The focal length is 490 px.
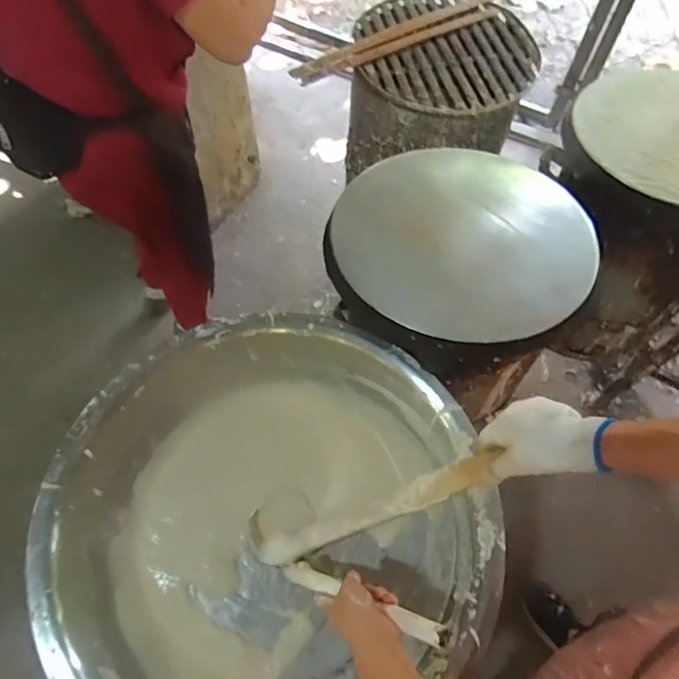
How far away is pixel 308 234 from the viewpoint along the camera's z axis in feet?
5.941

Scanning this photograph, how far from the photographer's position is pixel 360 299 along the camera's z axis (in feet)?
2.251

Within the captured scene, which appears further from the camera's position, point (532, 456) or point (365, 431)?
point (365, 431)

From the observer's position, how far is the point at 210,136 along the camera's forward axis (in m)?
1.552

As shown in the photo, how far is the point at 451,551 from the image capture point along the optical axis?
26.39 inches

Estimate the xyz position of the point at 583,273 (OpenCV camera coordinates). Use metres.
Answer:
(0.355, -0.095, 0.711)

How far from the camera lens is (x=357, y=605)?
1.659 ft

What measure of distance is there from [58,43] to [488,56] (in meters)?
0.780

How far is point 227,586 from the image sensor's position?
2.347ft

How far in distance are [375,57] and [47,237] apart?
1393 millimetres

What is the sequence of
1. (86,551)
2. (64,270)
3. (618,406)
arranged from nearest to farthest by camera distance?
(86,551), (618,406), (64,270)

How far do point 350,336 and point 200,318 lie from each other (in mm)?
782

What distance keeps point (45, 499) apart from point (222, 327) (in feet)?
0.990

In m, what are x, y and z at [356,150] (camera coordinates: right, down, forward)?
(0.039, -0.434, 1.122)

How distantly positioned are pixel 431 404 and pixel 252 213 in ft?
4.475

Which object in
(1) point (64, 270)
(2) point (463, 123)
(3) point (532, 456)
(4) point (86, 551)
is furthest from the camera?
(1) point (64, 270)

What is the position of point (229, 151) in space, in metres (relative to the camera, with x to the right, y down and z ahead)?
(-0.380, -0.650, 1.687)

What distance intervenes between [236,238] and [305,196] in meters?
0.364

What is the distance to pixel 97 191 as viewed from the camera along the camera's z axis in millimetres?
931

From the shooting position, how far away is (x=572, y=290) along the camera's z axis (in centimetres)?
69.6

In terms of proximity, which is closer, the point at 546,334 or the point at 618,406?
the point at 546,334

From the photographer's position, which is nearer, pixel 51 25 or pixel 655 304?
pixel 51 25

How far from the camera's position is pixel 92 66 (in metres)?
0.765
